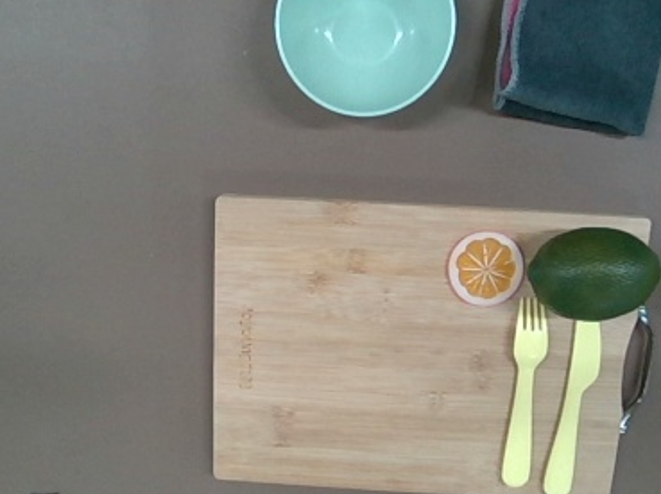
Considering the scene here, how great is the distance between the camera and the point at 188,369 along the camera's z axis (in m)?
0.57

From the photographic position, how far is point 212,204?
542 millimetres

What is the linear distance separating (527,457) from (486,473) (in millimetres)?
36

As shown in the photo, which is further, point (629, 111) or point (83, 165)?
point (83, 165)

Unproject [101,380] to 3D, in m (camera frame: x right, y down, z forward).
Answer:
(-0.192, 0.112, 0.573)

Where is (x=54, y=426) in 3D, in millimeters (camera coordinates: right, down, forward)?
(-236, 154, 582)

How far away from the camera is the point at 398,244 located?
53.0 cm

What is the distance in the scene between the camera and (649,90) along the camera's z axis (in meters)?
0.50

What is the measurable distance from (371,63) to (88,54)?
21.4 centimetres

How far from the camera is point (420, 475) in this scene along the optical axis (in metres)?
0.57

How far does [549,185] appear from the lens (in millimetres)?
530

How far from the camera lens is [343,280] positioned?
53.7 cm

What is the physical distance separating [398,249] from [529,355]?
13.1 centimetres

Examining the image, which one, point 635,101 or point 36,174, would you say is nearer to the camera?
point 635,101

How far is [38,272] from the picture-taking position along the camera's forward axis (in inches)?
21.97

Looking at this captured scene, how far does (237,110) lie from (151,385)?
237 millimetres

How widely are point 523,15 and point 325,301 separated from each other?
9.96 inches

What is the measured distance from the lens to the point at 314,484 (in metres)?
0.57

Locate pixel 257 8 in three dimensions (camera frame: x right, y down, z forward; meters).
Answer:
(-0.054, -0.176, 0.514)

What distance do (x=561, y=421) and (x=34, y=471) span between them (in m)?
0.45
